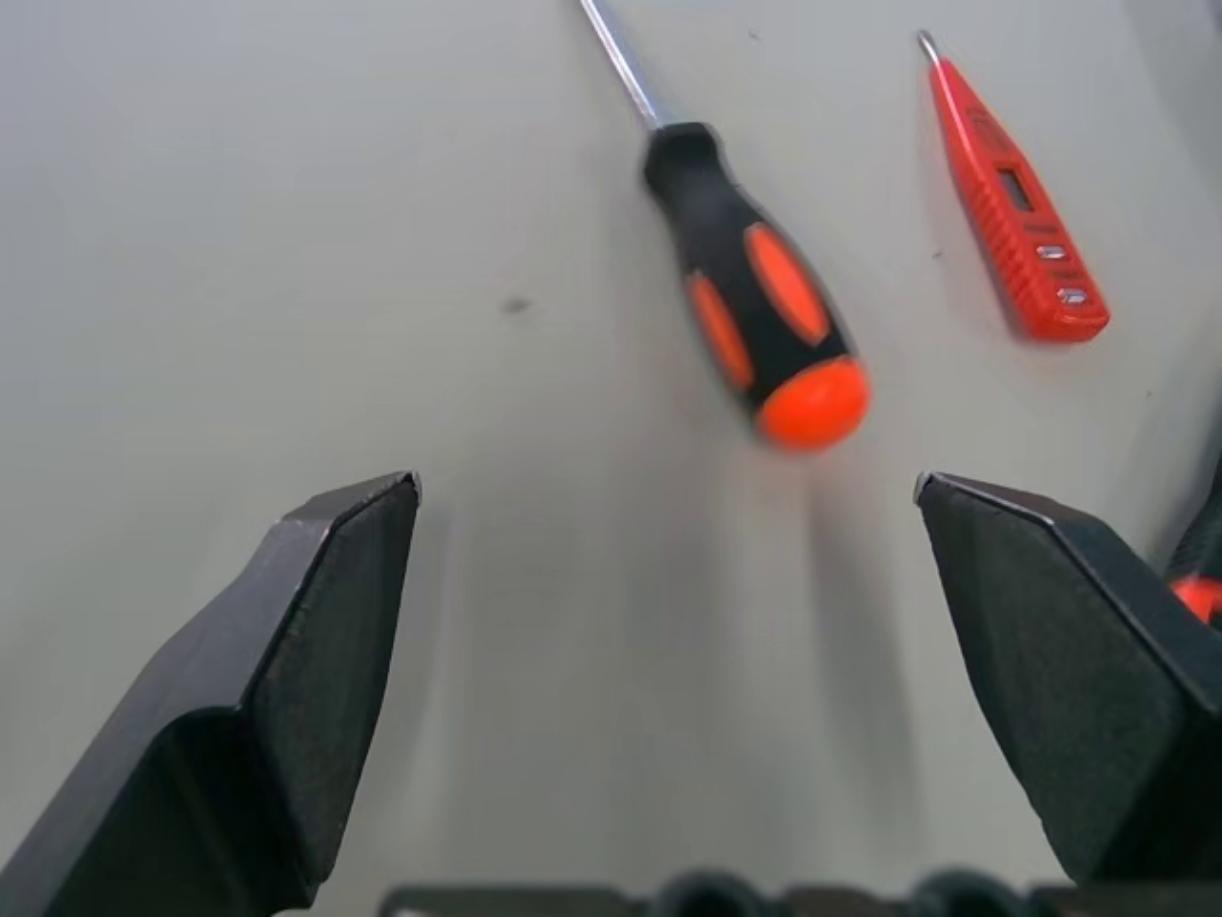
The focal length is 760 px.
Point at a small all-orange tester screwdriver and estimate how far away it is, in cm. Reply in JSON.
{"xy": [1033, 256], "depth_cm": 17.1}
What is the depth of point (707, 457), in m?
0.134
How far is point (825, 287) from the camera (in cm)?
16.3
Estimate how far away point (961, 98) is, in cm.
19.9
